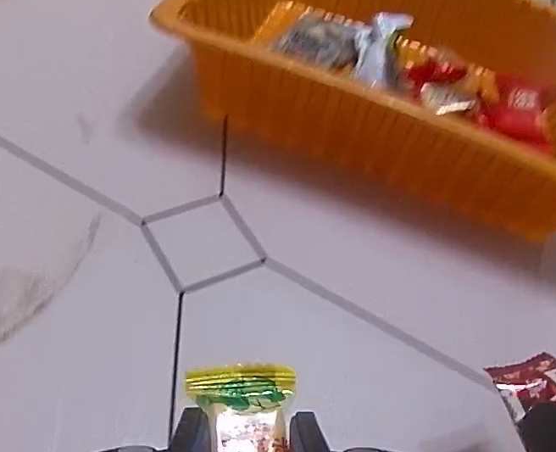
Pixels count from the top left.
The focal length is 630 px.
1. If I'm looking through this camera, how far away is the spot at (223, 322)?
27.8 cm
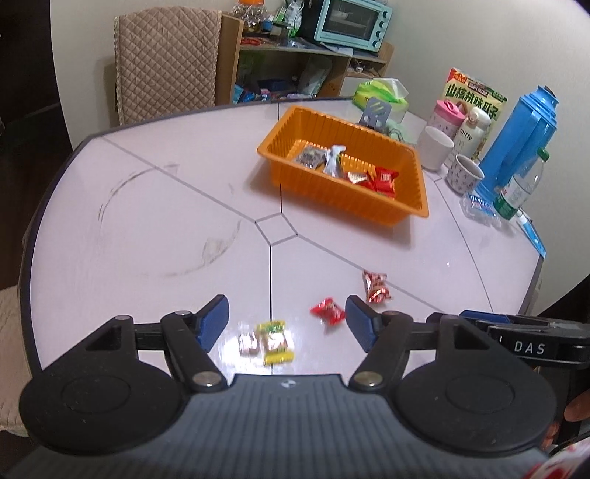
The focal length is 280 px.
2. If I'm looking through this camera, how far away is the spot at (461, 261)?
43.4 cm
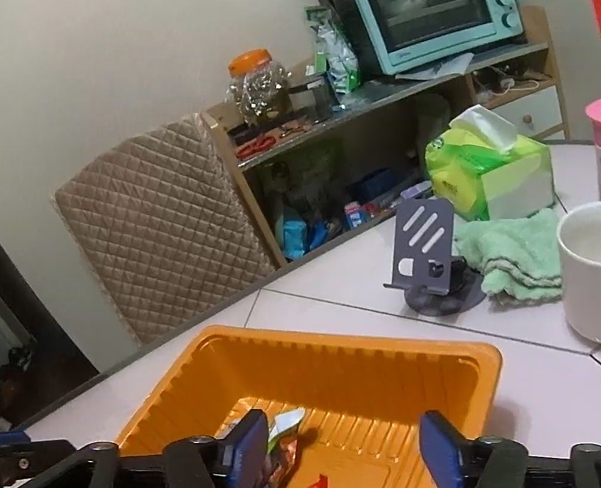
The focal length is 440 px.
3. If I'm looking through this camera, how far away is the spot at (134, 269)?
111.3 cm
